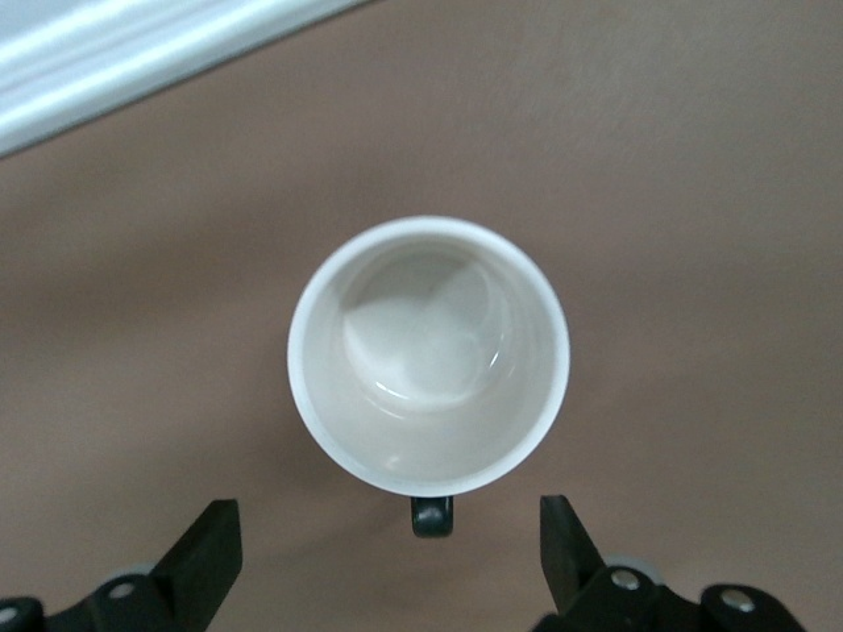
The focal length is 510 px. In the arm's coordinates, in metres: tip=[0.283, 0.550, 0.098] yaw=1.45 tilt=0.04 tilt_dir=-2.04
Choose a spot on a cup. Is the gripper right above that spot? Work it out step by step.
Cup: pixel (428, 352)
Where the gripper would land: (397, 469)
Error right in the image: about 0.012 m
Error up in the image: about 0.036 m
Image right, in the arm's axes = (cos(yaw), sin(yaw)) = (cos(1.45), sin(1.45)) = (0.121, 0.993)
Image up, in the arm's axes = (-sin(yaw), cos(yaw)) = (-0.993, 0.121)
Move = error right * image right + error up * image up = 0.012 * (0.121, 0.993) + 0.036 * (-0.993, 0.121) = (-0.034, 0.016) m
Target = tip + move = (0.283, 0.550) + (-0.034, 0.016) = (0.249, 0.566) m
Length of the move = sqrt((-0.034)^2 + 0.016^2) = 0.038 m
Lined up (within 0.02 m)? 0.038 >= 0.02, so no
